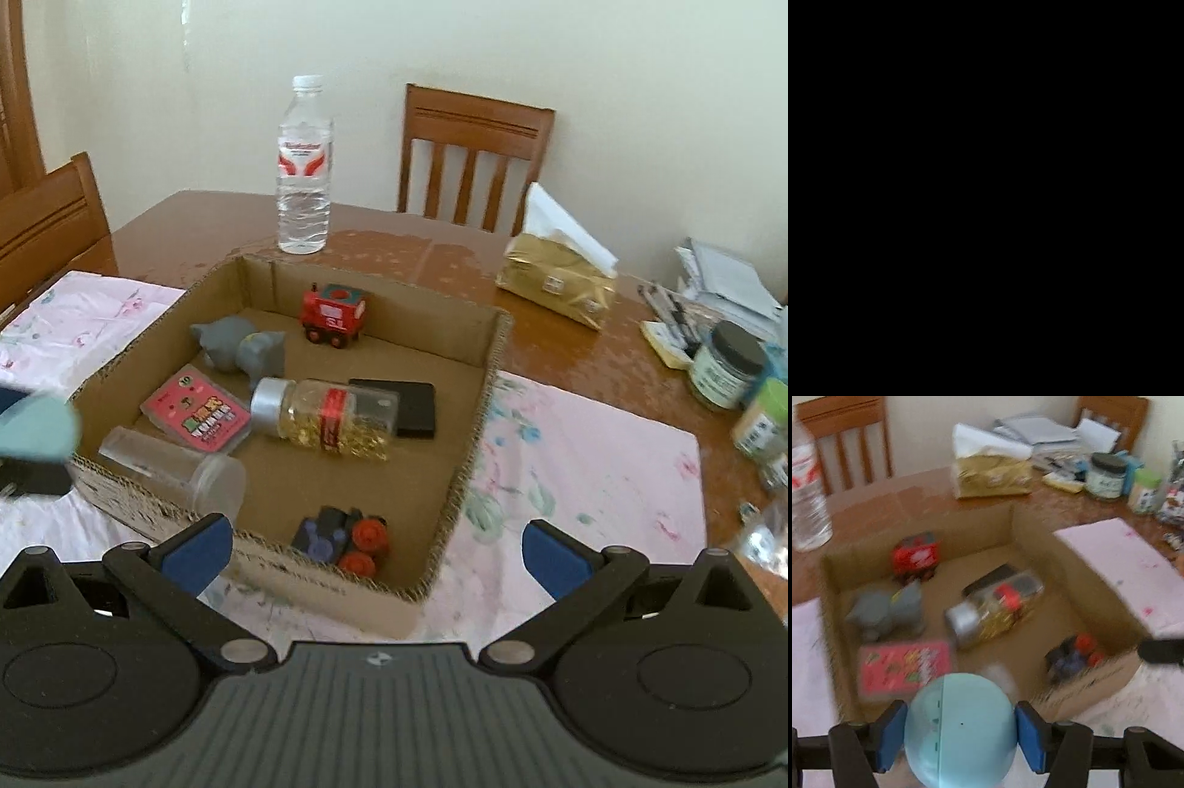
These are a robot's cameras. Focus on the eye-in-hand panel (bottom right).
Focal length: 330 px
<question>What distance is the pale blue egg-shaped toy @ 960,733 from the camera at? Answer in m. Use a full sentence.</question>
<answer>The camera sees the pale blue egg-shaped toy @ 960,733 at a depth of 0.122 m.</answer>
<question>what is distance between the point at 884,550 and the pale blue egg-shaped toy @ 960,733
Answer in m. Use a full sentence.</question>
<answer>The straight-line distance between the point at 884,550 and the pale blue egg-shaped toy @ 960,733 is 0.281 m.</answer>
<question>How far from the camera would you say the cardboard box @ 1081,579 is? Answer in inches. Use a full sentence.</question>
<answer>The distance between the lens and the cardboard box @ 1081,579 is 13.0 in.</answer>
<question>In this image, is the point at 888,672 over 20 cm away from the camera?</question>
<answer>Yes</answer>
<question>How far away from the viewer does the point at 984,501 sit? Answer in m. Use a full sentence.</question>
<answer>Looking through the camera, the point at 984,501 is about 0.553 m away.</answer>
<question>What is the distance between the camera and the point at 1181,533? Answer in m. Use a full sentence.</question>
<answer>The camera sees the point at 1181,533 at a depth of 0.526 m.</answer>
